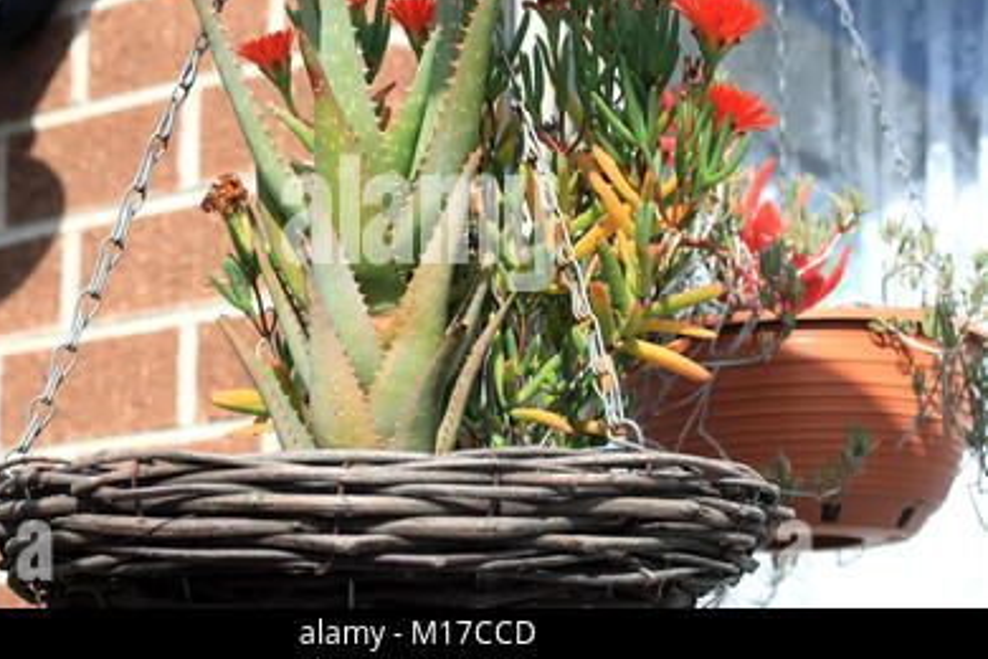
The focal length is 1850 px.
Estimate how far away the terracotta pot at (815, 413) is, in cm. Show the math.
Edges: (642, 427), (951, 427)
Actual span ≈ 23.1 cm
Span in the image = 951 − 642 = 309 px
Depth = focal length × actual span / span in the image = 1850 × 23.1 / 309 = 138.3 cm
